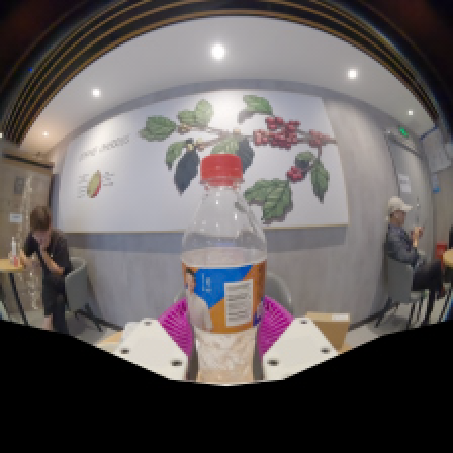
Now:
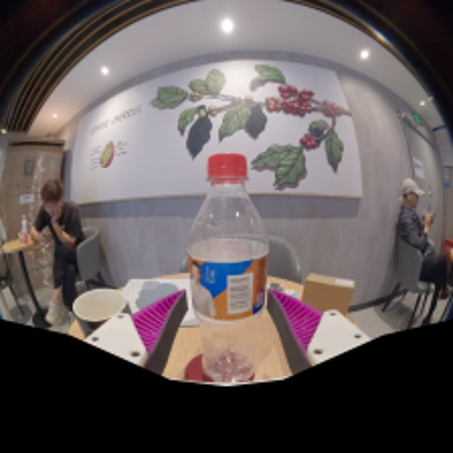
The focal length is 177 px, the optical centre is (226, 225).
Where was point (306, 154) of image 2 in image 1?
[292, 187]
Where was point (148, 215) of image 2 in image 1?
[136, 250]
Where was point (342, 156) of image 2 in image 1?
[328, 186]
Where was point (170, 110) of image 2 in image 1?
[158, 142]
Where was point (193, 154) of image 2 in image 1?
[180, 190]
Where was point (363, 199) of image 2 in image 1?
[349, 225]
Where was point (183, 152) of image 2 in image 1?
[170, 187]
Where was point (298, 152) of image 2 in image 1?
[284, 186]
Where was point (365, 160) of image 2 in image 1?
[350, 187]
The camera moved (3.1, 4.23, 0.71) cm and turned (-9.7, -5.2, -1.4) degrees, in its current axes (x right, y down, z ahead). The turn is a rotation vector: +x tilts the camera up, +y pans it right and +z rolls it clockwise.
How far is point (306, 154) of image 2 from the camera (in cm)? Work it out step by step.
Same point in image 1: (292, 187)
Lens distortion: too large to triangulate
Depth ≈ 108.3 cm
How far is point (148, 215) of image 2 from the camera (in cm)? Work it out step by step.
Same point in image 1: (136, 250)
Lens distortion: too large to triangulate
Depth ≈ 139.5 cm
